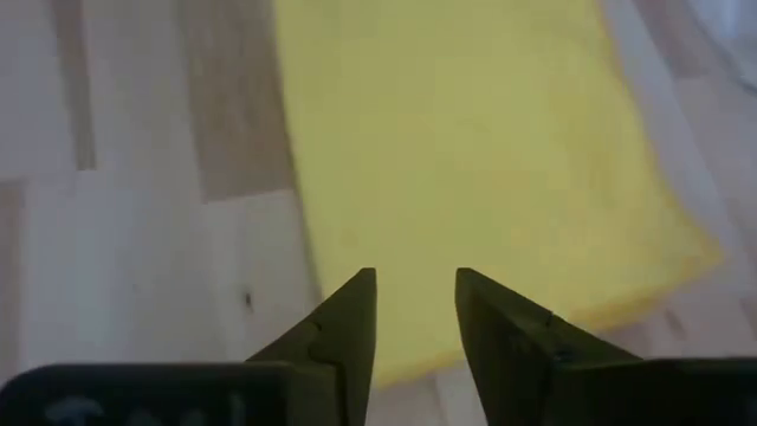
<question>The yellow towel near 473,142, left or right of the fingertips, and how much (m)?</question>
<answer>Right 0.04 m</answer>
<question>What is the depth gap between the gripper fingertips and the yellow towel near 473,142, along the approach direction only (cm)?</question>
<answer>13 cm</answer>
